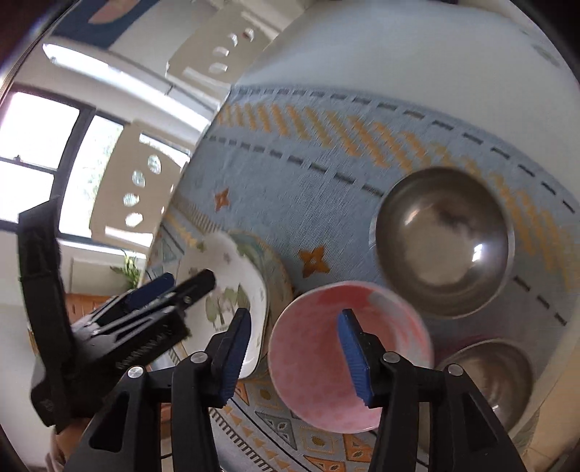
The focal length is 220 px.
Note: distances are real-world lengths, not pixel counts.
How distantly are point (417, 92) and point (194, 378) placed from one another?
0.361 metres

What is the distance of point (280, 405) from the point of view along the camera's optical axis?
26.0 centimetres

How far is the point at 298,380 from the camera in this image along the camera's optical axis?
0.661 feet

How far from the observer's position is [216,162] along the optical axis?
1.291 ft

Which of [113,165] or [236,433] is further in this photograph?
[113,165]

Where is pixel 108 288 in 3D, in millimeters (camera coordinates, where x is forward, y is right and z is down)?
(1408, -1561, 311)

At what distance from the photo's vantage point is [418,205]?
173 millimetres

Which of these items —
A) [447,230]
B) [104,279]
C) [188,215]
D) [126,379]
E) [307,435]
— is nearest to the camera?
[126,379]

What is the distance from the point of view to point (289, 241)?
0.936 feet

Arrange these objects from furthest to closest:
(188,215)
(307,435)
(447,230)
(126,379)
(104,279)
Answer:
(104,279) > (188,215) > (307,435) > (447,230) > (126,379)

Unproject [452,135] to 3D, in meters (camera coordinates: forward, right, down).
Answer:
(0.183, 0.192, -0.138)

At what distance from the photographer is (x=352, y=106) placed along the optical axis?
0.842ft

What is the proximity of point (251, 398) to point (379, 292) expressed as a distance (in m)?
0.269

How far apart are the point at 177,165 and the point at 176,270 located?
1.073 feet

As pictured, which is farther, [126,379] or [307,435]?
[307,435]

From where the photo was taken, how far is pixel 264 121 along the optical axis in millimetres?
343

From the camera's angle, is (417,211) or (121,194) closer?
(417,211)

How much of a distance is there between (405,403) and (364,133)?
0.287 metres

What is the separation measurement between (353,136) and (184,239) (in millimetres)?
359

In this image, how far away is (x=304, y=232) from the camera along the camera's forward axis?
0.276 metres

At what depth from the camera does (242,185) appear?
34.6cm

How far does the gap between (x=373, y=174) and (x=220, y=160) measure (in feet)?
0.962

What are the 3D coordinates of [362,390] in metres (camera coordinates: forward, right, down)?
(0.070, 0.027, 0.052)
